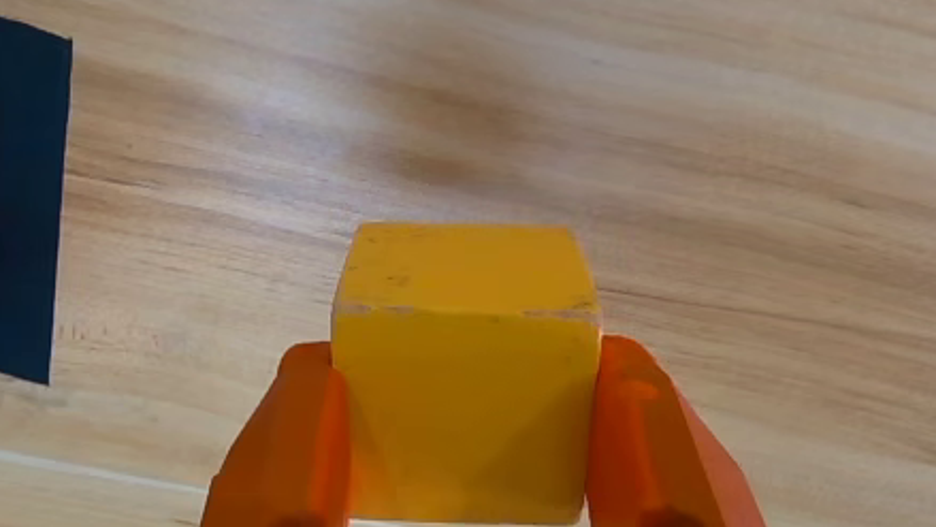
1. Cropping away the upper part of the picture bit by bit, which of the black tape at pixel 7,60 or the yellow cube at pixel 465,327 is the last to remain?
The yellow cube.
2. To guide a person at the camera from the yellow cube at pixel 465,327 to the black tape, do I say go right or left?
Left.
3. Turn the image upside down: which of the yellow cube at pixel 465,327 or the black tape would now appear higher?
The yellow cube.
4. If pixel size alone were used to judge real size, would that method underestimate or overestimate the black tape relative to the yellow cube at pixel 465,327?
Underestimate.
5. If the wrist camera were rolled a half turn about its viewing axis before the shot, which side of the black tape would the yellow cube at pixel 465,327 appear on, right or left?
Left.
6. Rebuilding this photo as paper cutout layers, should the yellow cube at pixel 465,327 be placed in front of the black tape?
Yes.
